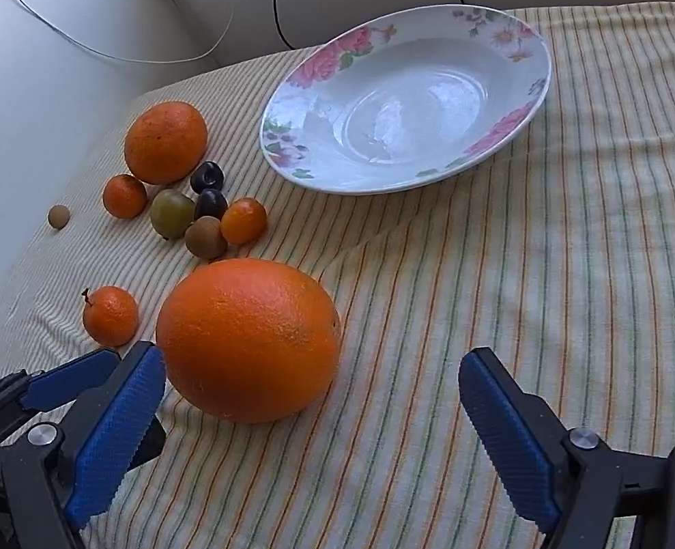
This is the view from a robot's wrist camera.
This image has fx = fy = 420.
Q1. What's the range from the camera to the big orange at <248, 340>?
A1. 13.2 cm

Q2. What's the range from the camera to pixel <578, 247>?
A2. 15.3 cm

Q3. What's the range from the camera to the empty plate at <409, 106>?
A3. 23.7 cm

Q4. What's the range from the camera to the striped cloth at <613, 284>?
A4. 13.8 cm

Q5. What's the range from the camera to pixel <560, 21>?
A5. 23.1 cm

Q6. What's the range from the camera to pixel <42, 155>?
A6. 40.7 cm

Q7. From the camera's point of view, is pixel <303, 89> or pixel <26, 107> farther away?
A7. pixel <26, 107>

